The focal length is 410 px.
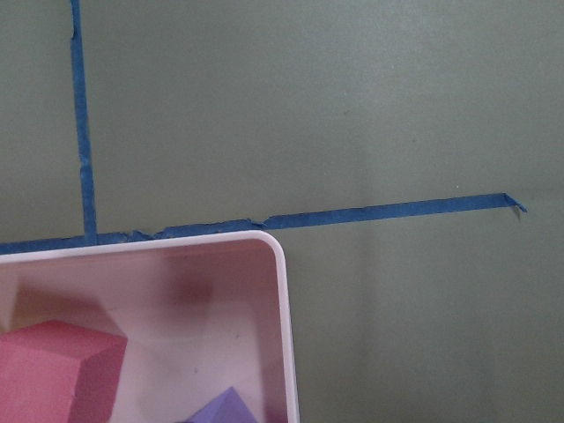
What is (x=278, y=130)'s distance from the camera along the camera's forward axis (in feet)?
1.01

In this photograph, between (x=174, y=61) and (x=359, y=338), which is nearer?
(x=359, y=338)

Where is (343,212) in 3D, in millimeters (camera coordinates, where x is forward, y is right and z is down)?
(301, 44, 2)

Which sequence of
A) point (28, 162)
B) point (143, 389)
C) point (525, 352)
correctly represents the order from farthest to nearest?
point (28, 162) > point (143, 389) > point (525, 352)

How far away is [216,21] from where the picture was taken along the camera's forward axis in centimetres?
31.7

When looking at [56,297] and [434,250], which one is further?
[56,297]

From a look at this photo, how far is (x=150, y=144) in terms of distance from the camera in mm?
317

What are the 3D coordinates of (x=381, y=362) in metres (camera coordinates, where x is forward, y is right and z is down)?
(0.292, 0.070, 0.109)

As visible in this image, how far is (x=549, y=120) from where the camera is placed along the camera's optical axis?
0.29m

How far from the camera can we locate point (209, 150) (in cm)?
31.2

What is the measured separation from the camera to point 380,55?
304 mm

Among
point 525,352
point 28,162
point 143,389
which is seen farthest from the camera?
point 28,162

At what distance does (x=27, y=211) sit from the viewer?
32.3cm

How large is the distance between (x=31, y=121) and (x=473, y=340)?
377mm

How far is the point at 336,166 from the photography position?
0.30 m

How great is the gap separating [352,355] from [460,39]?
0.24 m

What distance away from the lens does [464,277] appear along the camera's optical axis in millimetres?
290

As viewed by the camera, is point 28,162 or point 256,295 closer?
point 256,295

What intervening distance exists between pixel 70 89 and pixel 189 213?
141 millimetres

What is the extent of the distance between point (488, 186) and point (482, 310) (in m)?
0.09

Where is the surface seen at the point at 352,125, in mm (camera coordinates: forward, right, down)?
(303, 52, -63)

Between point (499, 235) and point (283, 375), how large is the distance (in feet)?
0.60

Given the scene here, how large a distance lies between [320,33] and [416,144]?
111mm
